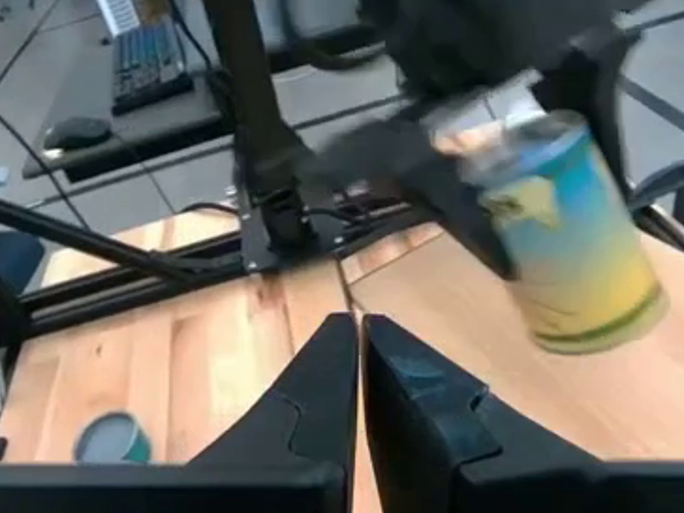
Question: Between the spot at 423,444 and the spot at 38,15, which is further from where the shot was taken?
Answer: spot at 38,15

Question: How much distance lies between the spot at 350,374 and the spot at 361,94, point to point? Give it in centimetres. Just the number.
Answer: 289.5

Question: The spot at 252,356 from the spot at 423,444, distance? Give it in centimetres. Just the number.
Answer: 58.9

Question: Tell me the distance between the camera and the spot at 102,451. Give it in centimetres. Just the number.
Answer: 55.7

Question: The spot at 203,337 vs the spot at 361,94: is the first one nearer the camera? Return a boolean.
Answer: True

